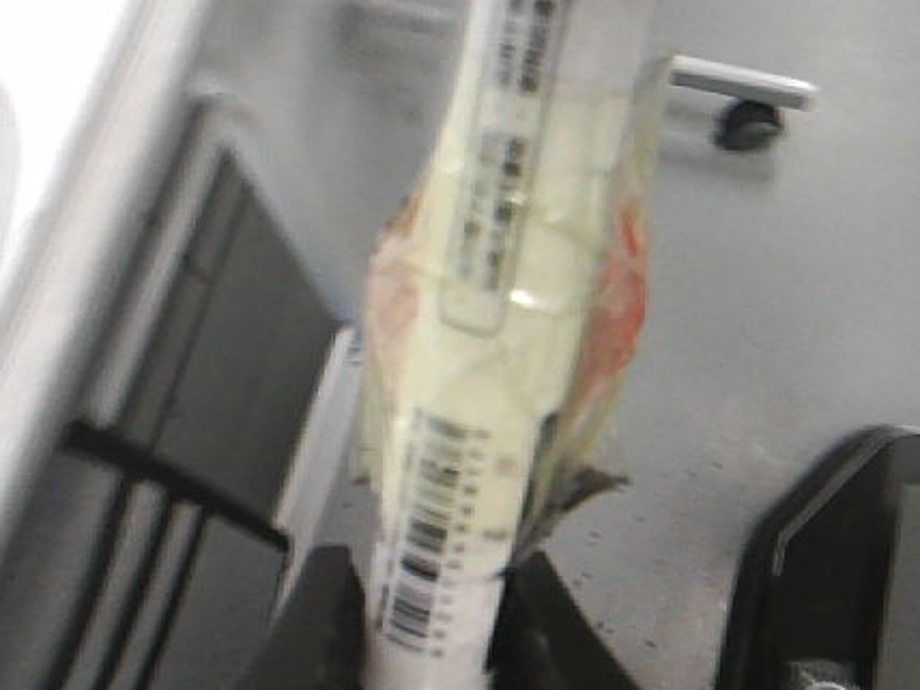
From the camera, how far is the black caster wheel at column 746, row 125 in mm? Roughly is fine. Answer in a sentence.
The camera is separated from the black caster wheel at column 746, row 125 by 1143mm.
